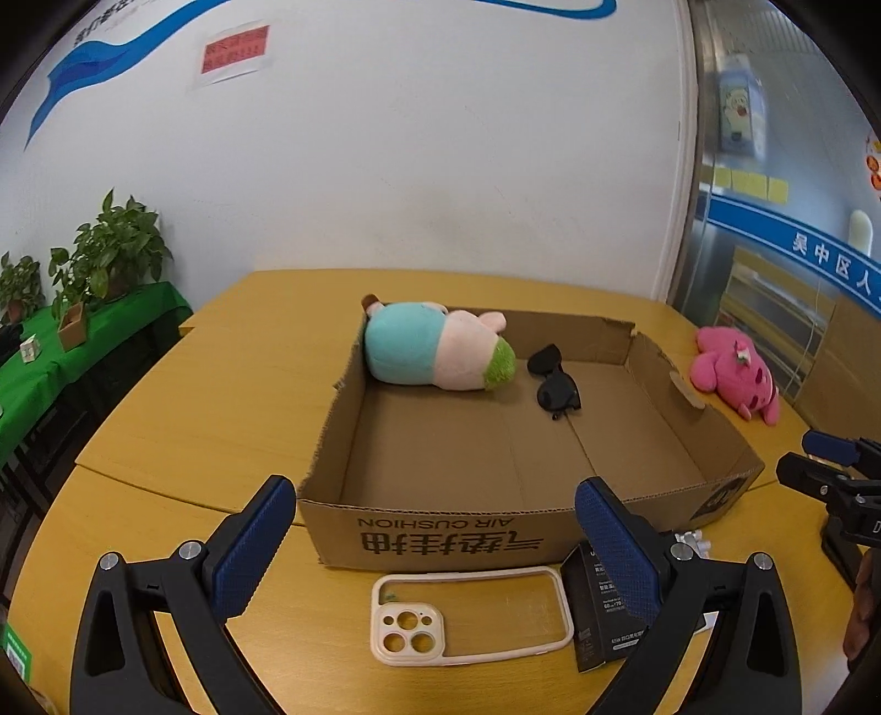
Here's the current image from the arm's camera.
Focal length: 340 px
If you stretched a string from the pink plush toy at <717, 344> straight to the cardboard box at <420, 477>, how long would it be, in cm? About 68.2 centimetres.
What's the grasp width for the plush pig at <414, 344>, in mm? Just about 96 millimetres.
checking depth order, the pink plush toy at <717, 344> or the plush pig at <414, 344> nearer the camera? The plush pig sits closer.
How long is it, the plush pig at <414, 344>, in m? It's 0.173 metres long.
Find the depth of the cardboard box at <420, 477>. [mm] That's 306 millimetres.
